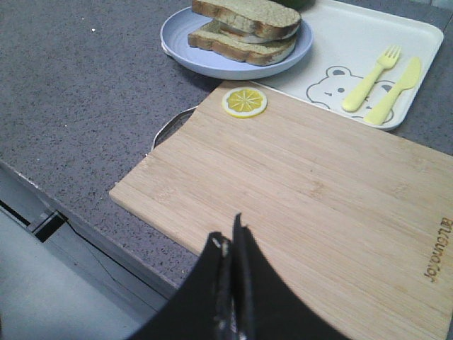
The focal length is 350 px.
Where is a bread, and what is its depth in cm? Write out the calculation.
Pixel: (208, 38)
Edge pixels: (189, 34), (290, 52)
Size in pixels = √((290 - 189)² + (52 - 34)²) = 103 px
Real size ≈ 15.4 cm
Distance = focal length × real size / size in pixels = 350 × 15.4 / 103 = 52.3 cm
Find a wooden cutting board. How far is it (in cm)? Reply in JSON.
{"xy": [345, 202], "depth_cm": 35.3}
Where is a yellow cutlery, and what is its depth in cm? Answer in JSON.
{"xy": [409, 78], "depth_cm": 48.7}
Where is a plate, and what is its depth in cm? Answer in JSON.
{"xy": [177, 49], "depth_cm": 52.9}
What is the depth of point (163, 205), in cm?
36.2
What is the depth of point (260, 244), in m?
0.330
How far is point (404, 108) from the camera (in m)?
0.447
